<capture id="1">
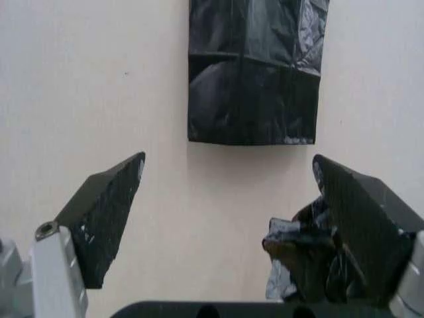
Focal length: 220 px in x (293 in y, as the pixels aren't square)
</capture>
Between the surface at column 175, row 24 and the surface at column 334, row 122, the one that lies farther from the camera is the surface at column 334, row 122.
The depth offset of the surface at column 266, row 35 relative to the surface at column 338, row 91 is -4.0in.
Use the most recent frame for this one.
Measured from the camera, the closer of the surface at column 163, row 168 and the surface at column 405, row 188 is the surface at column 163, row 168.
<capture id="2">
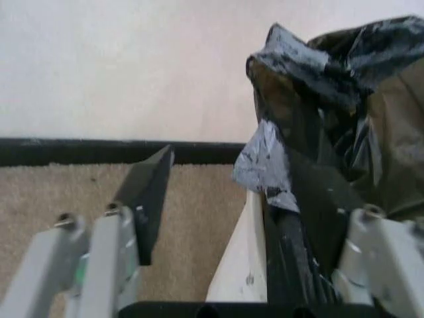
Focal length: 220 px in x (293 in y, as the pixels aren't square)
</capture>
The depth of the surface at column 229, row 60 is 14.7in.
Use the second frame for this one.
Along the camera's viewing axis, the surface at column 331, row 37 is 8.4in out.
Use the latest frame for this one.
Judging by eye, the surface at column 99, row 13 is 11.2in from the camera.
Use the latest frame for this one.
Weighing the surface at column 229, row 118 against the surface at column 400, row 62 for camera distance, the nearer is the surface at column 400, row 62.
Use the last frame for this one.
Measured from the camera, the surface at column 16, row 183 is 15.3in away.
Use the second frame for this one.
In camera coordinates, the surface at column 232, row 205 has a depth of 19.3in.
